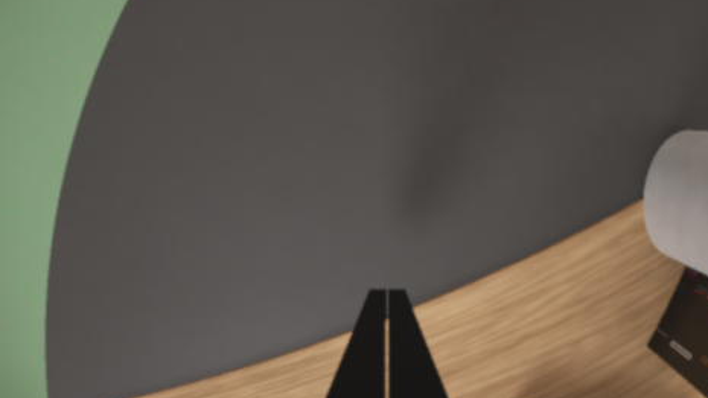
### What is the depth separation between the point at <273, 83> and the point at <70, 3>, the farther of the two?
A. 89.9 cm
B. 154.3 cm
A

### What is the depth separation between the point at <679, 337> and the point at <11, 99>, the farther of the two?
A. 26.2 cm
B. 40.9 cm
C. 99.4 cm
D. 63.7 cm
C

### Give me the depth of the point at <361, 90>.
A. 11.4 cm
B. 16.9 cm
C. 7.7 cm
B

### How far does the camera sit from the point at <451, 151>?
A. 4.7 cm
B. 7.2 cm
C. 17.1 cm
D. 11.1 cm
C

